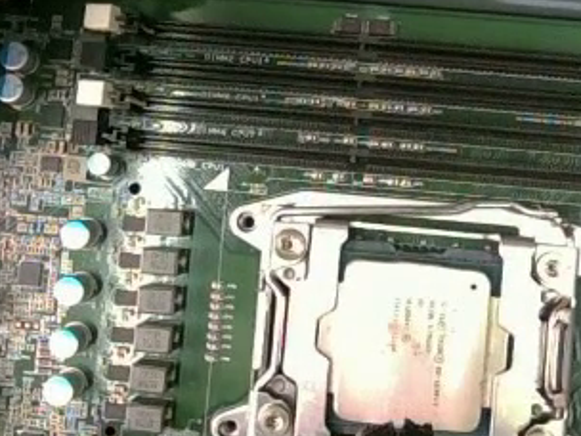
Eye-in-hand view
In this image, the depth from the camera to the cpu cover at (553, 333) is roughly 197 mm.
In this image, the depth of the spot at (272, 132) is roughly 208 mm.
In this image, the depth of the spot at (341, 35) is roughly 205 mm.
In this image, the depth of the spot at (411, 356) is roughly 198 mm.
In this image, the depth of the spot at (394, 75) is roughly 204 mm.
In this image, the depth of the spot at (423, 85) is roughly 203 mm.
